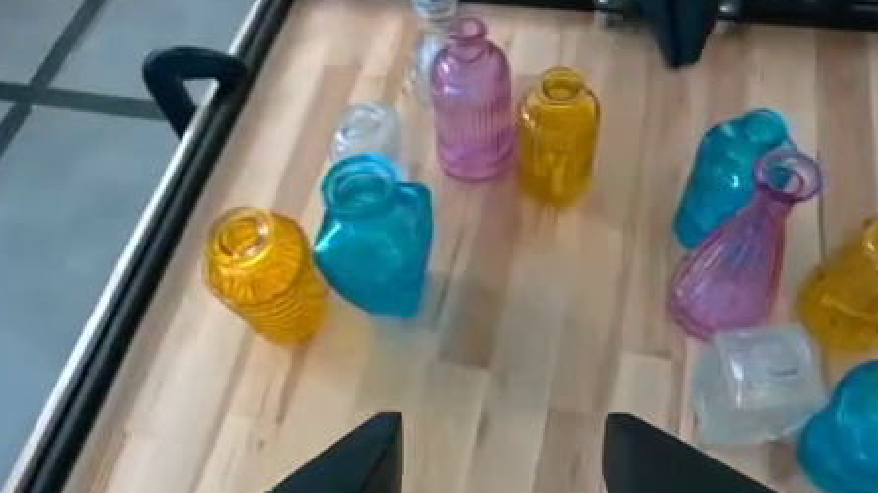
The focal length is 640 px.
Measured against the claw, the amber-yellow vase seen at (x=263, y=279) lies left.
From where the picture was taken, the tall pink ribbed vase seen at (x=470, y=81) is about 45.7 cm away.
